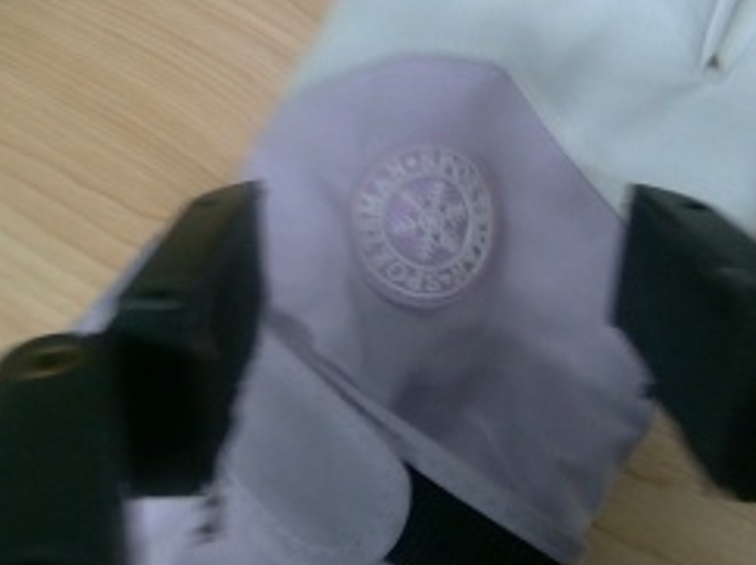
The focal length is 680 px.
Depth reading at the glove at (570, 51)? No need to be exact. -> 114 mm.
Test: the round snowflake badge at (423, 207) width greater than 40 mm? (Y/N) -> N.
